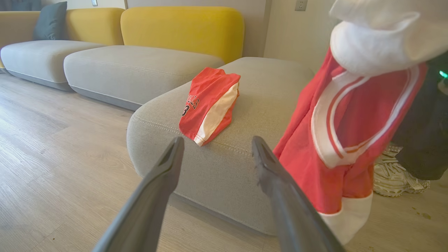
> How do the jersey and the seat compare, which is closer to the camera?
the jersey
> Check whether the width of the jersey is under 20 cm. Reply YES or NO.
YES
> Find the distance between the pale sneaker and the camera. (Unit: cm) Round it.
67 cm
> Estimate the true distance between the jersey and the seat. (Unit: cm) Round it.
31 cm
